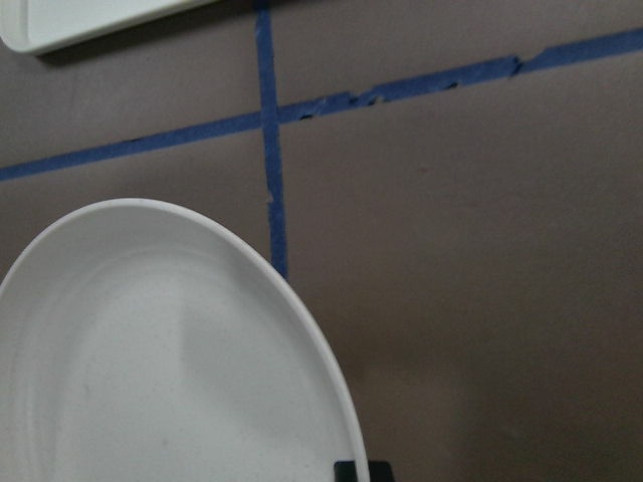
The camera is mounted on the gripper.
Q: Along the viewing direction, how far away is the point at column 233, row 202 in inches?
A: 10.3 inches.
Q: Along the viewing direction, how far away is the point at column 453, row 285 in inches?
A: 8.5 inches.
Q: Along the viewing direction, how far away is the point at column 286, row 321 in inches?
A: 6.7 inches.
